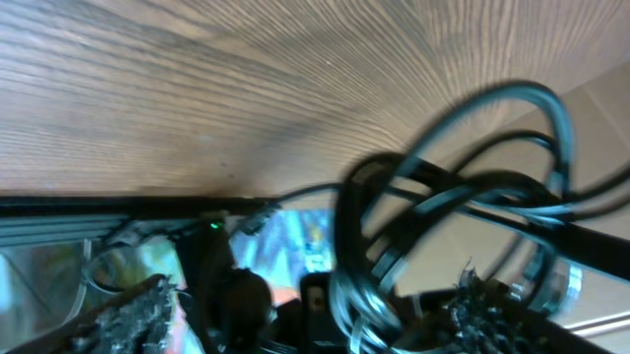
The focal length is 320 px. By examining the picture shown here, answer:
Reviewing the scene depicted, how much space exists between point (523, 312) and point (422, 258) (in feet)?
2.53

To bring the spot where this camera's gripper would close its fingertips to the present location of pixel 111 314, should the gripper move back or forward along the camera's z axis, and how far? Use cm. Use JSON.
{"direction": "back", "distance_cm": 2.7}

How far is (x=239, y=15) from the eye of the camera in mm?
169

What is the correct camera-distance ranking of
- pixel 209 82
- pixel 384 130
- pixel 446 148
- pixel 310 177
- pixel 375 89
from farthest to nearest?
1. pixel 446 148
2. pixel 310 177
3. pixel 384 130
4. pixel 375 89
5. pixel 209 82

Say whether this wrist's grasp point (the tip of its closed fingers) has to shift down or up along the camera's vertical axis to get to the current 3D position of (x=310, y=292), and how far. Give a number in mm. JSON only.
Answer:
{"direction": "down", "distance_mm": 48}

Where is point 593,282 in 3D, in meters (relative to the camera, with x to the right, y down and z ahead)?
(0.554, 0.210, 0.634)

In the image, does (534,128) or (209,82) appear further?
(534,128)

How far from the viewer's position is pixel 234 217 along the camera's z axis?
0.42 m

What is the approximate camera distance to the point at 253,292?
339 millimetres

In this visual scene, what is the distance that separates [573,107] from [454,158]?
251 millimetres

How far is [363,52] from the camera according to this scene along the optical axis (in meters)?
0.24

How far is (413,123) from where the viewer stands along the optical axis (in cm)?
44.6

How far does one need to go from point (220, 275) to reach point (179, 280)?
58 millimetres

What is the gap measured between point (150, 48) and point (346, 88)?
0.540 ft

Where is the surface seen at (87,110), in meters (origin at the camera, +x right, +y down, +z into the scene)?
(-0.135, -0.040, 0.187)

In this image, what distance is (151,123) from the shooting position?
22.2 cm

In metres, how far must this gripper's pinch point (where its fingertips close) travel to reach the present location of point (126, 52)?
0.15

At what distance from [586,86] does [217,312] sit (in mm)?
797

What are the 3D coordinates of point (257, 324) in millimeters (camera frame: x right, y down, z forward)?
(-61, 151, 329)

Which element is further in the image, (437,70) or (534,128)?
(534,128)

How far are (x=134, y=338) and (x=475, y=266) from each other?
0.79m

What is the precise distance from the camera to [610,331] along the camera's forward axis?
620 millimetres

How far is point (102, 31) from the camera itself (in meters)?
0.15

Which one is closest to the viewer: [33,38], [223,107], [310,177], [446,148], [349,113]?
[33,38]

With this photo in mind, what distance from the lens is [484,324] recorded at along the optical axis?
0.256 feet

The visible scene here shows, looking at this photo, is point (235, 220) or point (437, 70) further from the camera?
point (235, 220)

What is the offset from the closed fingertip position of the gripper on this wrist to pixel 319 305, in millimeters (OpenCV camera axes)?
(3, 54, 124)
